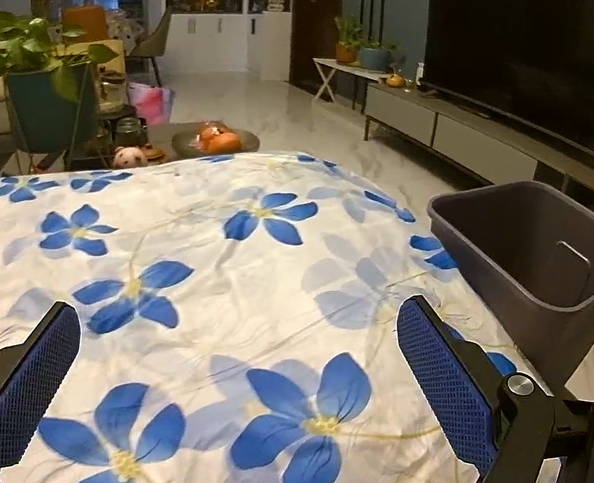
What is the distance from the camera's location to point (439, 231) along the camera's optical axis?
42.0cm

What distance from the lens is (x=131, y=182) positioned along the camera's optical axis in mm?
489

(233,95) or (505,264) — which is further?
(233,95)

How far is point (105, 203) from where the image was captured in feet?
1.42

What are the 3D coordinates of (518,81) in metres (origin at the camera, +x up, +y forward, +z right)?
(0.735, 1.605, 1.126)

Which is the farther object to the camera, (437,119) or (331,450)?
(437,119)

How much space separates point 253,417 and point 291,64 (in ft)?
15.51

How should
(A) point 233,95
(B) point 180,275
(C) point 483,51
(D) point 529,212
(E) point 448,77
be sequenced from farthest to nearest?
(A) point 233,95 > (E) point 448,77 > (C) point 483,51 > (D) point 529,212 > (B) point 180,275

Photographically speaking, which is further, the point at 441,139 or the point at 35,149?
the point at 441,139

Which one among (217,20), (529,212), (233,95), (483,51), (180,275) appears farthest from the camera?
(217,20)

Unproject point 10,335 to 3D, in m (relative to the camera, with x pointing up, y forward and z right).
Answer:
(-0.080, 0.238, -0.215)

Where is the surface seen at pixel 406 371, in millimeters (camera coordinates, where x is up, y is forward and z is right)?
(-88, 251, 76)

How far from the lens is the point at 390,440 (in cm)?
21.3

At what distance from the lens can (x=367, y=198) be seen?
47.6 centimetres

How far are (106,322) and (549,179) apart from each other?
160.7 cm

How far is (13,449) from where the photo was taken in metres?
0.06

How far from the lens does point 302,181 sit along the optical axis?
472mm

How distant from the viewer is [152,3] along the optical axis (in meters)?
4.01

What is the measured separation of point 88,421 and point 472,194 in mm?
476

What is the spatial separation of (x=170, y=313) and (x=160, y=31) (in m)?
3.64

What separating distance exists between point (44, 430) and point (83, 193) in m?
0.34

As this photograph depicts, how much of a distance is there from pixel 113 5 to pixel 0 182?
482.8 cm

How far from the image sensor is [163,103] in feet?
6.93
